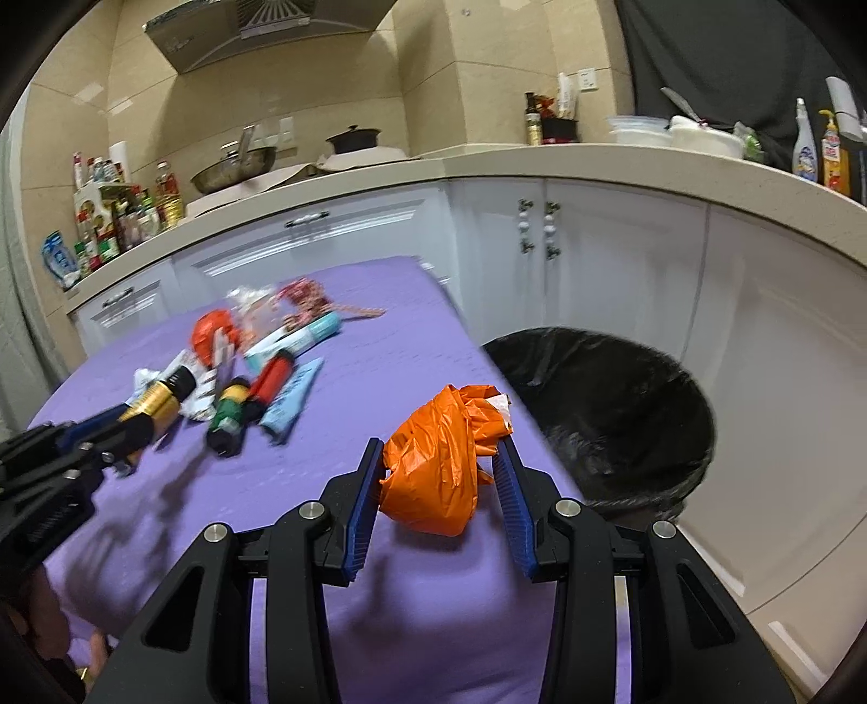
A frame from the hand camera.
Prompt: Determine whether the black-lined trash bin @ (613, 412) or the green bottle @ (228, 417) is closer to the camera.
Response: Going with the green bottle.

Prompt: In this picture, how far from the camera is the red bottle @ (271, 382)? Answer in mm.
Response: Roughly 215 millimeters.

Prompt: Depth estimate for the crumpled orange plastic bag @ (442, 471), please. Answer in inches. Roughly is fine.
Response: The crumpled orange plastic bag @ (442, 471) sits about 4 inches away.

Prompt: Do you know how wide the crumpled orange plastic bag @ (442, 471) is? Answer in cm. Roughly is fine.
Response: The crumpled orange plastic bag @ (442, 471): about 3 centimeters.

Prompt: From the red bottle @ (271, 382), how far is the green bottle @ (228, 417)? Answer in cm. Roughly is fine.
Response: My estimate is 4 centimeters.

